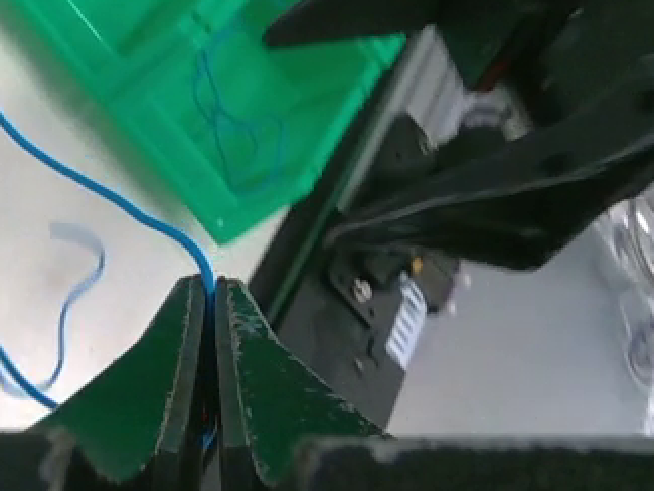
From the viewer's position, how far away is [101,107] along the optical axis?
1.589ft

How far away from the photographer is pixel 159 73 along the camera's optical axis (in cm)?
44.7

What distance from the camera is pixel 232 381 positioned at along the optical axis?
0.095m

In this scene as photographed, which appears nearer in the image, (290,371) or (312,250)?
(290,371)

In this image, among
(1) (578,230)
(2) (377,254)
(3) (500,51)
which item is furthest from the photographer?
(2) (377,254)

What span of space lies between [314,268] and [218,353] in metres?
0.492

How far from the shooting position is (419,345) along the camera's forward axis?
26.68 inches

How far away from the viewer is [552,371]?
2.732 ft

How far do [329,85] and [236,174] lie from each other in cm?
9.8

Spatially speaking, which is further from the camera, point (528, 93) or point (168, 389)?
point (528, 93)

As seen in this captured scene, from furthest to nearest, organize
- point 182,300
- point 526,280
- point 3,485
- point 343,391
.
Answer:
point 526,280, point 343,391, point 182,300, point 3,485

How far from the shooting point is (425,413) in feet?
2.193

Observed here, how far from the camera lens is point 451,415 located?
694 mm

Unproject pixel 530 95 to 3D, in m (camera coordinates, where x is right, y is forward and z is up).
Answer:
(0.078, 0.317, 0.059)

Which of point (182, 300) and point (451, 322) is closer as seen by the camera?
point (182, 300)

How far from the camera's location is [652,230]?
979 millimetres

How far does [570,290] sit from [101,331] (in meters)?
0.581

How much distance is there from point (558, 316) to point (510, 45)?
1.948 feet

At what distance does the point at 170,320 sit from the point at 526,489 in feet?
0.289

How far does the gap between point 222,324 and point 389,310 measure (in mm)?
540

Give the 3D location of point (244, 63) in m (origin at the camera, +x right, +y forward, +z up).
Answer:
(-0.062, 0.583, 0.136)

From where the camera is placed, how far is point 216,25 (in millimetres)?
462

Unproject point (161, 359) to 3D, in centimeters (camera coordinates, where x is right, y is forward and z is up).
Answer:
(-2.1, 10.0, -1.4)
